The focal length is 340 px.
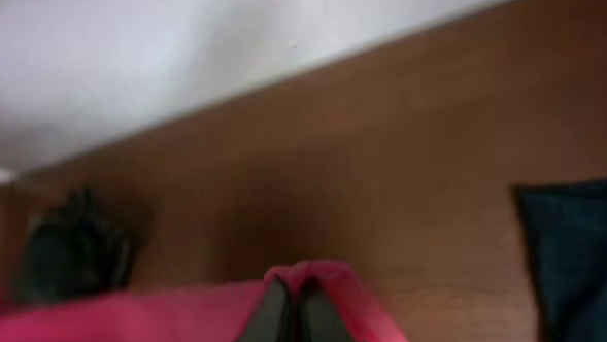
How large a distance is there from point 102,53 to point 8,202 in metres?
0.73

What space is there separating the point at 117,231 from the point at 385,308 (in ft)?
1.87

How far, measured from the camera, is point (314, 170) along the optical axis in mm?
576

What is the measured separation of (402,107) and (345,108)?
0.10 meters

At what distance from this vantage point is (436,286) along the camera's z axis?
0.46 m

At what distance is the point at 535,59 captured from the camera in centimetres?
48.2

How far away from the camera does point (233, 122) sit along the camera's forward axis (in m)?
0.68

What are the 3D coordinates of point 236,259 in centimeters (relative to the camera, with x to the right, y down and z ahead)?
(-11.9, 15.6, 59.2)

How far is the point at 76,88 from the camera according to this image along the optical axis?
2.017 ft

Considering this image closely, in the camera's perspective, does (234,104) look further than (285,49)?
Yes

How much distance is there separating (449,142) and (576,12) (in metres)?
0.25

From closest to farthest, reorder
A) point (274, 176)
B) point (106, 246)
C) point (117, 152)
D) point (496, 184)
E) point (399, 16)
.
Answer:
point (496, 184)
point (399, 16)
point (274, 176)
point (106, 246)
point (117, 152)

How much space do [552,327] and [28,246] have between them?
2.873ft

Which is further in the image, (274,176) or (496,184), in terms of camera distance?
(274,176)

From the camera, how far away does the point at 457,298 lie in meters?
0.45

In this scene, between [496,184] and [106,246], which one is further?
[106,246]

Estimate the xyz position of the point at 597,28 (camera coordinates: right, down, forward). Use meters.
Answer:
(0.399, -0.194, 0.461)

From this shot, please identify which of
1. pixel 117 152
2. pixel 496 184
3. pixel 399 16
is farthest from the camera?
pixel 117 152

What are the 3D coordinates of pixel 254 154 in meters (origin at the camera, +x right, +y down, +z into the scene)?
(-0.094, -0.032, 0.635)

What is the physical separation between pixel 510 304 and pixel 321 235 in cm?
26.6

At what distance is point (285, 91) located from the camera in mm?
644

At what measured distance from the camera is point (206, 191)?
658 millimetres

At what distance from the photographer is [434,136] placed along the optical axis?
1.674ft
